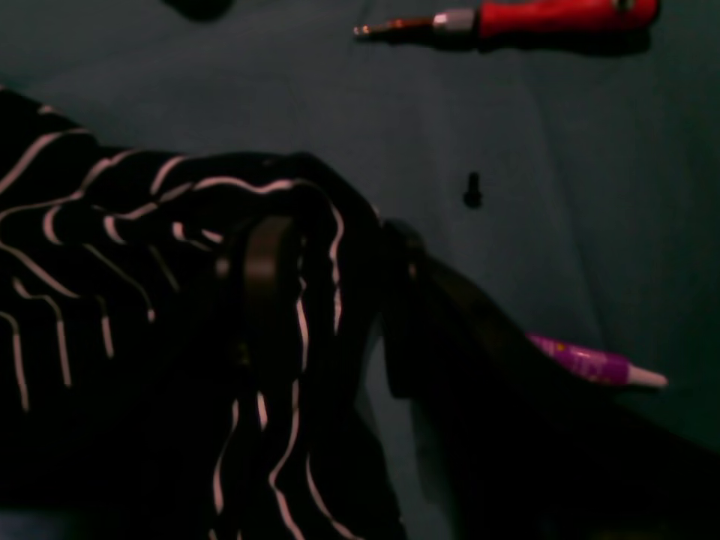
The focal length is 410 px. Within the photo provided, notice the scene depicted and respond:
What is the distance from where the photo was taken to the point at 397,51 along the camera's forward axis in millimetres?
226

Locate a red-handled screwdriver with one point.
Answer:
[512, 19]

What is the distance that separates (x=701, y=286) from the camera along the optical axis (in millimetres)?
214

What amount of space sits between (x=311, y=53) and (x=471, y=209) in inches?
4.84

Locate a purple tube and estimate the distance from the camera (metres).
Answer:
(591, 365), 0.200 metres

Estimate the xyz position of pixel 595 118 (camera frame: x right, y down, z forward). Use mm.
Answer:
(122, -79, 220)

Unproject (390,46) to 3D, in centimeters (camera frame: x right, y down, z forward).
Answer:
(1.6, -12.2, 22.6)

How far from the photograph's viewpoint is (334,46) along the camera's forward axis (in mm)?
227

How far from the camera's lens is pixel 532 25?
8.31 inches

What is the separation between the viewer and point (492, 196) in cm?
22.0

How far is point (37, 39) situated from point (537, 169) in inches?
11.71

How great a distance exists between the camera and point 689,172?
0.218m

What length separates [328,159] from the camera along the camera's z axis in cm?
22.4

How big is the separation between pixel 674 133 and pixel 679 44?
0.047 m

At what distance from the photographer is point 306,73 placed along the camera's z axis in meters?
0.226

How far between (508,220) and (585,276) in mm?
47
